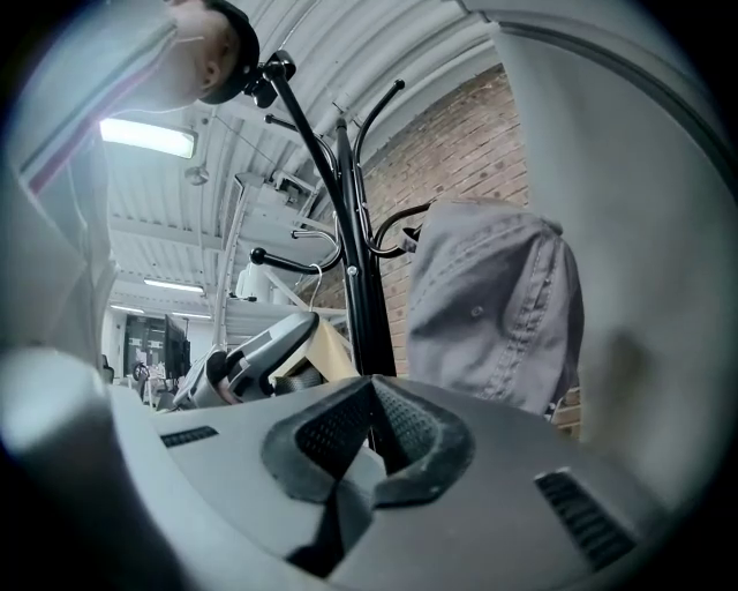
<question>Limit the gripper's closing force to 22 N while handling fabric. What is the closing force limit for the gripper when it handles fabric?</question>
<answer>The closing force limit is 22 N.</answer>
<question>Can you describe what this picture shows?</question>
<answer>A fisheye view from a gripper looks up at a black coat stand with a grey fabric item hanging from one hook, with a person in a dark cap at the upper left and a brick wall behind.</answer>
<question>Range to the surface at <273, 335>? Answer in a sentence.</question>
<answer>The surface at <273, 335> has a depth from the camera of 5.7 in.</answer>
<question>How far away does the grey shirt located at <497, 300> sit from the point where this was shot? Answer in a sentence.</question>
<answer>The image puts the grey shirt located at <497, 300> at a depth of 3.1 in.</answer>
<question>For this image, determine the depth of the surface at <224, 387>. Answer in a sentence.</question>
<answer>The distance from the camera to the surface at <224, 387> is 5.2 in.</answer>
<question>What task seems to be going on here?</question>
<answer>It looks like items are being hung on or taken off a coat stand.</answer>
